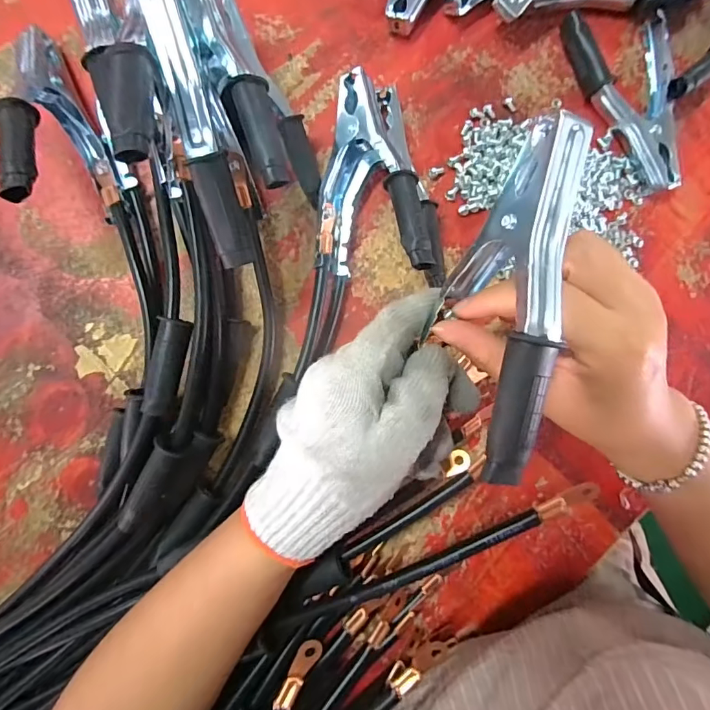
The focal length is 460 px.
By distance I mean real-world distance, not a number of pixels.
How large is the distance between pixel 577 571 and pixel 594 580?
17 millimetres

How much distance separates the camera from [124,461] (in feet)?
0.961

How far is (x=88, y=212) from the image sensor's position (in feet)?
1.028

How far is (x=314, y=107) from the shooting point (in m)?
0.328

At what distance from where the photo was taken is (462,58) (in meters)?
0.336

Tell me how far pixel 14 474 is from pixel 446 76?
1.389ft

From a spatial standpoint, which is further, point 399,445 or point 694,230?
point 694,230

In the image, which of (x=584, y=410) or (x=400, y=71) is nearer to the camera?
(x=584, y=410)

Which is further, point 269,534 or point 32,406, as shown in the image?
point 32,406

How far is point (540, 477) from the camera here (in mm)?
352

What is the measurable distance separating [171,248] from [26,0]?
216mm

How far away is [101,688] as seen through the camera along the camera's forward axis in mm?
238

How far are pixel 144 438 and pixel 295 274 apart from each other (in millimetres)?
147

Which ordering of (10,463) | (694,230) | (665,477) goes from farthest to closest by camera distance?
(694,230) > (10,463) > (665,477)

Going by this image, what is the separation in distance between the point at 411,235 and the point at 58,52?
281 millimetres

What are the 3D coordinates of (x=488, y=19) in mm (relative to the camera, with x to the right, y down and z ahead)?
(104, -261, 337)

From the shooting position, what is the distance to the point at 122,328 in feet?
1.051

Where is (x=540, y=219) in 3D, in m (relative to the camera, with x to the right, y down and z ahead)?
(0.072, -0.053, 0.174)

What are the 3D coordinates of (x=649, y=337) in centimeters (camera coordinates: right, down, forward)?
(12.0, -0.8, 18.6)

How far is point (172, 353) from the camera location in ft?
0.941

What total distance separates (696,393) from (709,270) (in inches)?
3.90

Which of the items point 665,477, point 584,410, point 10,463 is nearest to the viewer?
point 584,410

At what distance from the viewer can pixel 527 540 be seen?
35.4cm
